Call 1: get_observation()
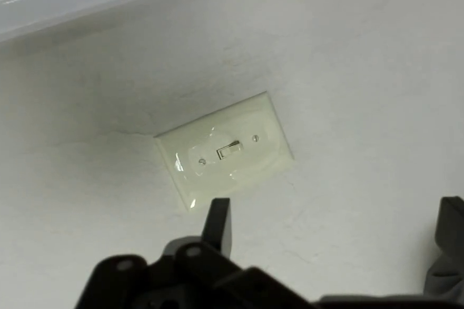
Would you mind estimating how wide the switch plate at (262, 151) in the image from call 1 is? 0.08 metres
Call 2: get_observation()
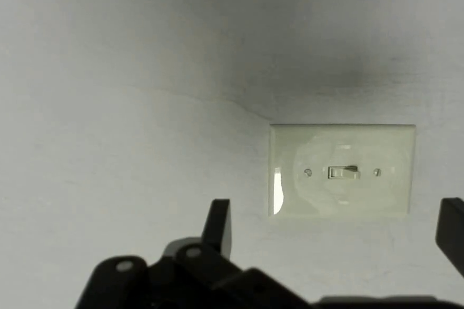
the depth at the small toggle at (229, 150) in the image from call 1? 0.39 metres
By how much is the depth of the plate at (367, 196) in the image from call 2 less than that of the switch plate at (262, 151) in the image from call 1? 0.07 metres
